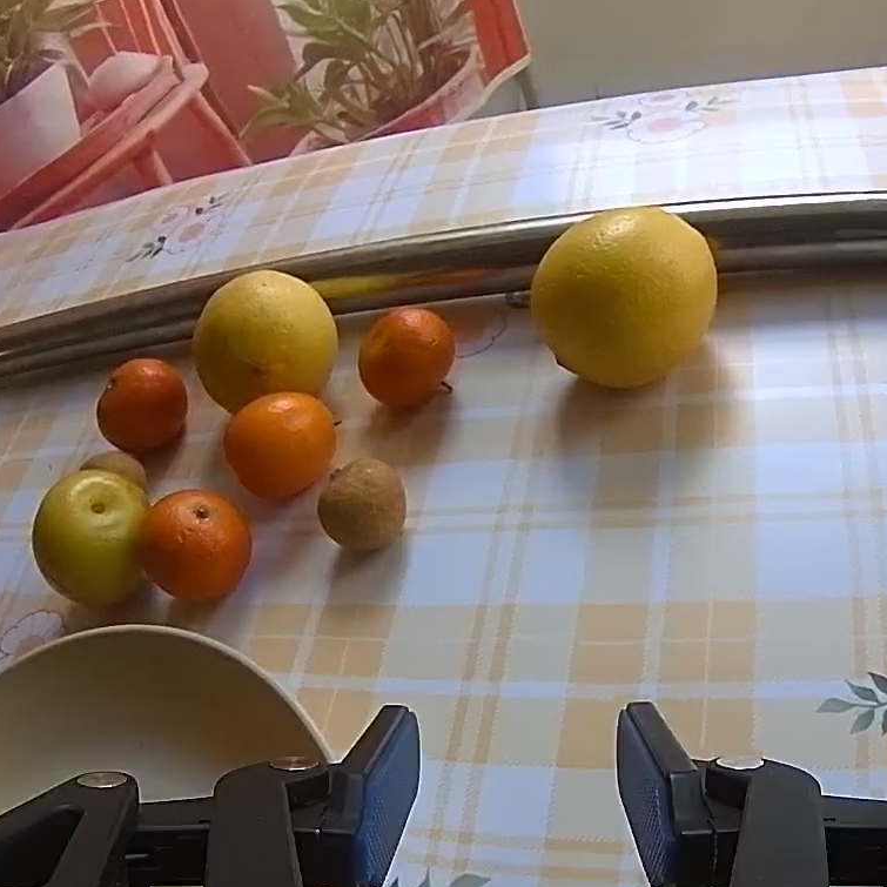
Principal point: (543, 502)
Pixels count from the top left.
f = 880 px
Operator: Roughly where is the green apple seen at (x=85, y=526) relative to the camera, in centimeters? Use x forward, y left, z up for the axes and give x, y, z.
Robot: [26.8, 14.4, -0.2]
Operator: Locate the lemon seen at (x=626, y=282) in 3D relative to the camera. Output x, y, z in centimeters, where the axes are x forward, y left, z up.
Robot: [25.9, -3.3, 7.2]
